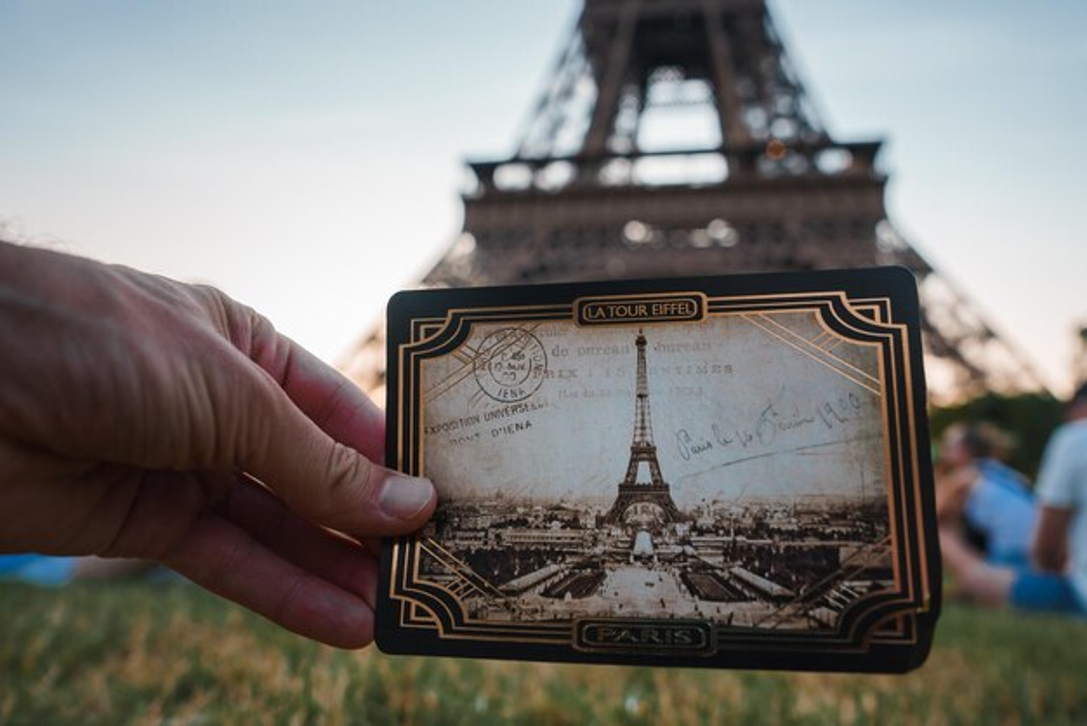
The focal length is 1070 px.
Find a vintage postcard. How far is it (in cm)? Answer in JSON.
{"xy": [665, 471], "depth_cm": 29.5}
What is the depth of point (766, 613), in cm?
28.5
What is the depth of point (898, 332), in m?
0.29
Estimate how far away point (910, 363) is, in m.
0.29
